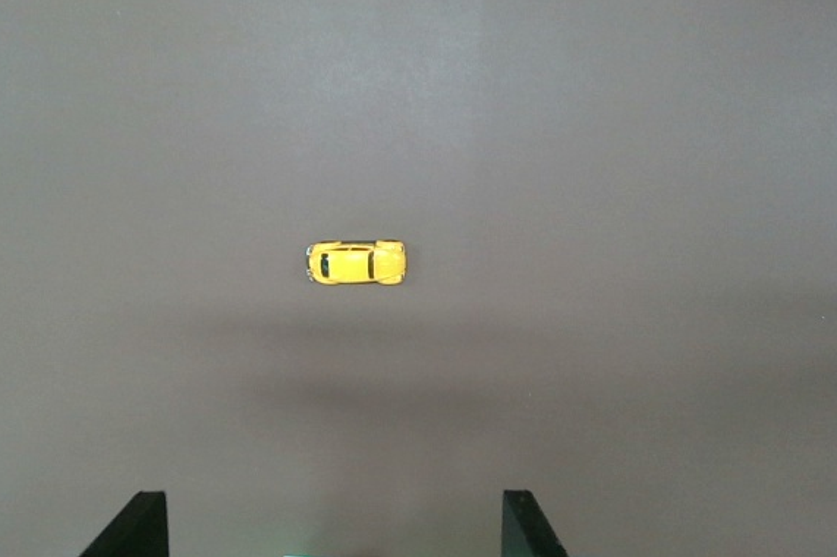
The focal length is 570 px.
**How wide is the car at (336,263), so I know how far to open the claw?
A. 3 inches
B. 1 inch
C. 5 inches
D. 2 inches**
D

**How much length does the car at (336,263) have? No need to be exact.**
4 inches.

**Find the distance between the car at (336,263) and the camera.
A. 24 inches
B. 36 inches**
A

